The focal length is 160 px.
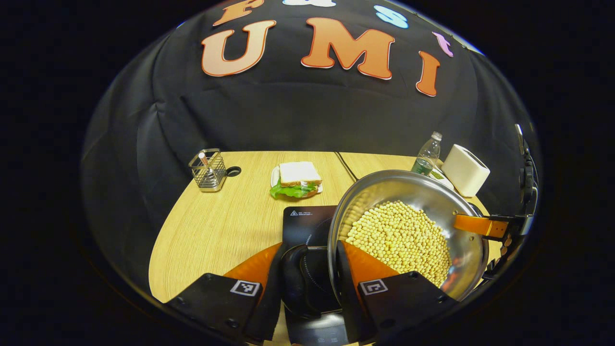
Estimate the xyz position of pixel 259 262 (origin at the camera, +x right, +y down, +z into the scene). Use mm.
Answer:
(-37, 78, 97)

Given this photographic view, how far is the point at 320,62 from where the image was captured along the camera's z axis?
0.386 metres

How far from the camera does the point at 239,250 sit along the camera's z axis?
0.247m

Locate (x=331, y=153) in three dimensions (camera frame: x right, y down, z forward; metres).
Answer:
(0.101, -0.096, 0.608)

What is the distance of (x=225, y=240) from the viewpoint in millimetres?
259

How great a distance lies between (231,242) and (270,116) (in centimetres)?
49.1

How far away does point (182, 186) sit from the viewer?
1.897 ft

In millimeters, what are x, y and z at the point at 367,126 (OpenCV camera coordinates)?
(254, -227, 578)

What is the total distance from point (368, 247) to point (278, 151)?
1.688 feet

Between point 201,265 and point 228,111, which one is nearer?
point 201,265

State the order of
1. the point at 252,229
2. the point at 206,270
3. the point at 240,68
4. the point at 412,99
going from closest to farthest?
the point at 206,270, the point at 252,229, the point at 240,68, the point at 412,99

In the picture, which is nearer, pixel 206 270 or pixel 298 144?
pixel 206 270

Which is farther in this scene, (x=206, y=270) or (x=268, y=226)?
(x=268, y=226)

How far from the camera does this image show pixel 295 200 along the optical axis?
38.0cm

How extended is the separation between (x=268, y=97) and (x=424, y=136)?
77.7 centimetres

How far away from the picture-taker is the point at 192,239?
24.2 cm

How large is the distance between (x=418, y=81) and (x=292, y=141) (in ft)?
2.074

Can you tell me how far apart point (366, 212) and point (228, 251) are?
269 mm

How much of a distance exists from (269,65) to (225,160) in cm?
42.8

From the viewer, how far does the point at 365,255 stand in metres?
0.104

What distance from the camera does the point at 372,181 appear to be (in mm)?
207

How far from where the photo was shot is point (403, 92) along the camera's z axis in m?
0.444

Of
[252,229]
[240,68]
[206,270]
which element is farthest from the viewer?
[240,68]
